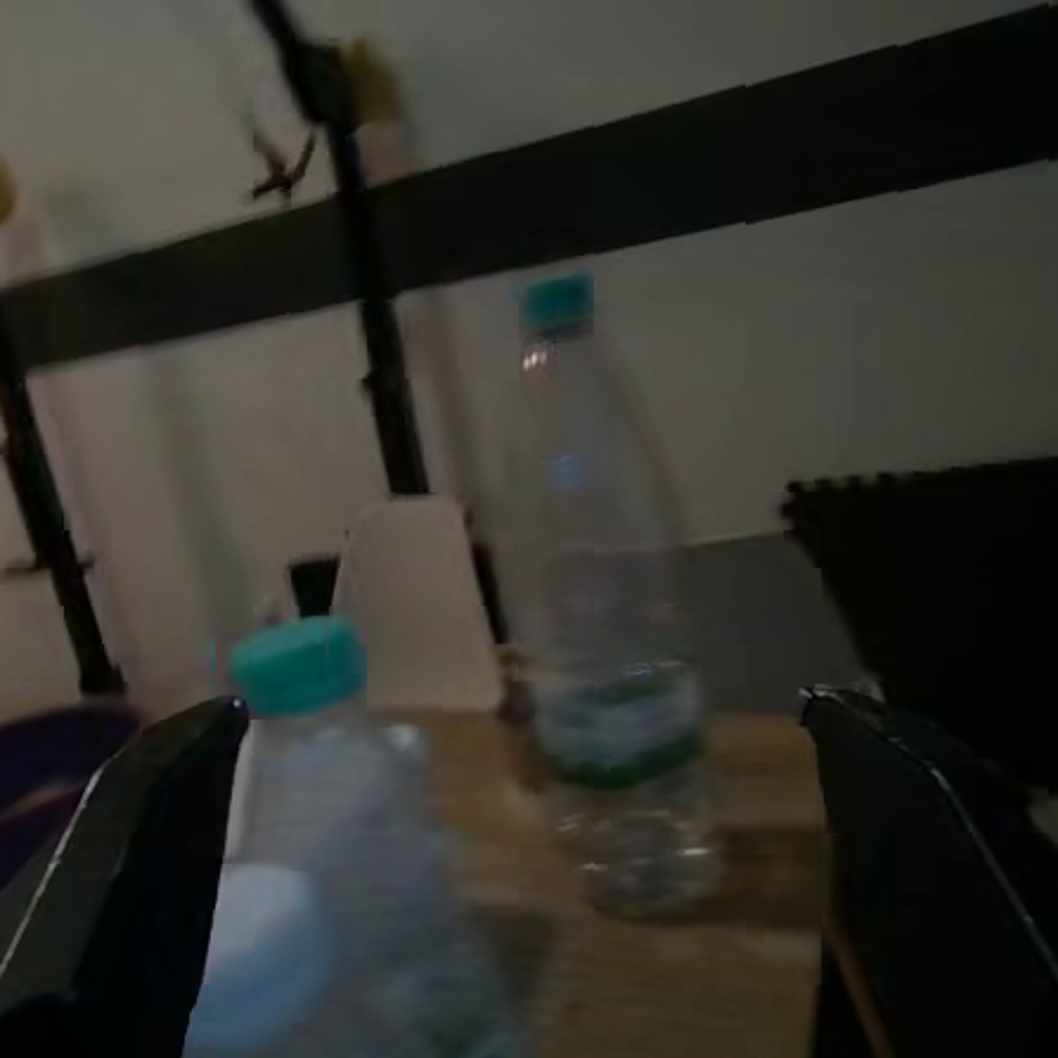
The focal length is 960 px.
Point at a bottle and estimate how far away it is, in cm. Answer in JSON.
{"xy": [588, 545], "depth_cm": 34.6}
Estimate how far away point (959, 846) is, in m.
0.076
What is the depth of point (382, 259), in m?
0.781
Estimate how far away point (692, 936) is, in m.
0.387
